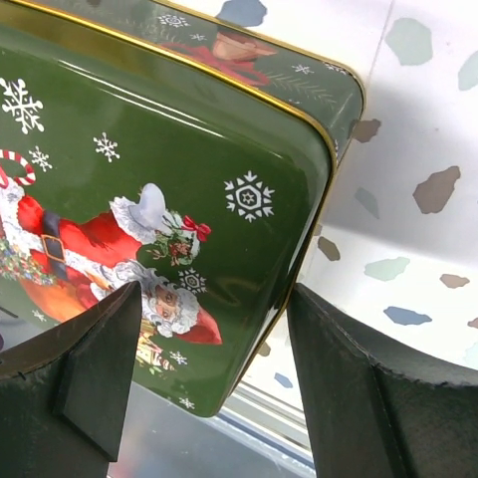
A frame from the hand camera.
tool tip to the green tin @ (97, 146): 6.8 centimetres.
